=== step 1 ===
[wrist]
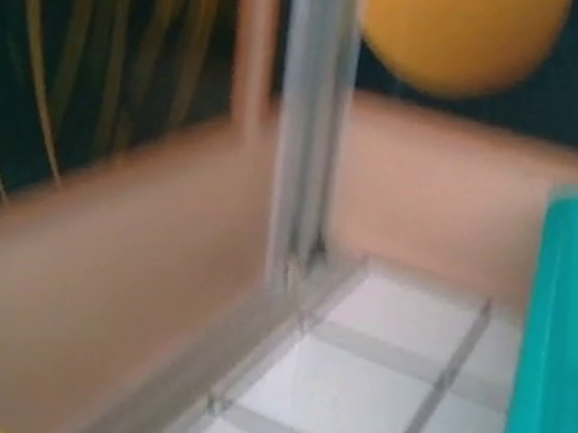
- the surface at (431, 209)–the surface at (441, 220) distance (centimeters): 1.2
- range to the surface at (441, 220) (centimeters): 59.1
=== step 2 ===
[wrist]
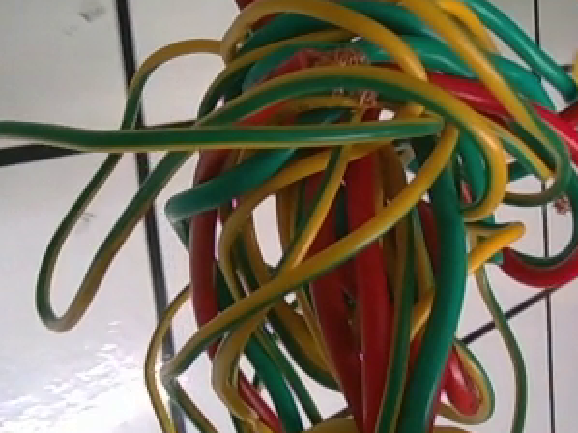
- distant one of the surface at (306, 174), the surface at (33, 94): surface at (33, 94)
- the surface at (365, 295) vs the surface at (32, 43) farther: surface at (32, 43)
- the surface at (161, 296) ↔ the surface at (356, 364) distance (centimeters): 12.5
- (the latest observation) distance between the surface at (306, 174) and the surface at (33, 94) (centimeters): 10.5
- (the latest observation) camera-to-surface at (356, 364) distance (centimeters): 8.1
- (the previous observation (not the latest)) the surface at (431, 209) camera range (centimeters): 59.3
